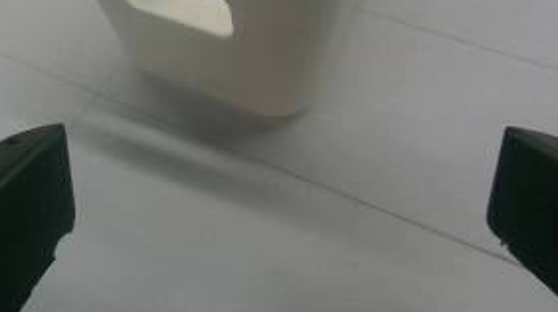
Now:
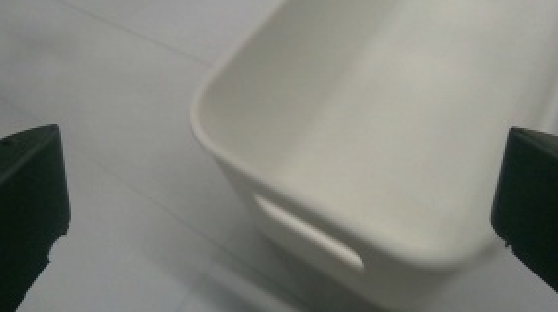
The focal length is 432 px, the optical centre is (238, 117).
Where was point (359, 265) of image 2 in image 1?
[228, 31]
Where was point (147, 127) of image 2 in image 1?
out of view
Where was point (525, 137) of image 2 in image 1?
on the gripper
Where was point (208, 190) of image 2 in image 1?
[79, 41]
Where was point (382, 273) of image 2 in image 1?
[254, 17]
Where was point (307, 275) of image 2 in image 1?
[191, 105]
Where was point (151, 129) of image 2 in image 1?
out of view
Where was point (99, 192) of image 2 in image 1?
out of view
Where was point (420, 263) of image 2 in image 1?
out of view
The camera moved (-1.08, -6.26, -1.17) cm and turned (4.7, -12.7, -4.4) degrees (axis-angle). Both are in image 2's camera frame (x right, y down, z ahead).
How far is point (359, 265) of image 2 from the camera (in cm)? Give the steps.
Match in image 1: (228, 31)
Lens distortion: small
Without the rotation = (228, 31) rotated by (-4.7, 12.7, 4.4) degrees = (330, 69)
Disparity in y = 69 - 265 = -196 px
Pixels from centre = 69 - 117 = -48 px
Depth = (focal length * move down - pixels from centre * move ahead) / disparity = (432 * (-6.26) - (-48) * (-1.17)) / (-196) = (-2704.32 - 56.16) / (-196) = -2760.48 / (-196) = 14.1 cm
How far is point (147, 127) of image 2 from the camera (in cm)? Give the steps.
Match in image 1: out of view, so can't triangulate
Depth by eye: about 26.6 cm
